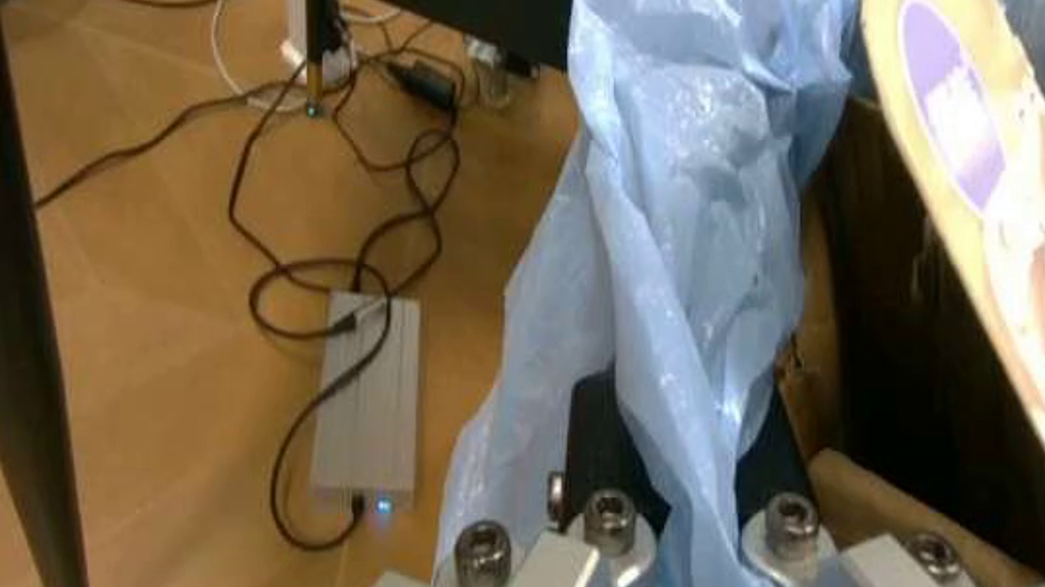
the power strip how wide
I'd say 12.9 centimetres.
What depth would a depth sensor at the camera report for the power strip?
It's 89.5 centimetres away.
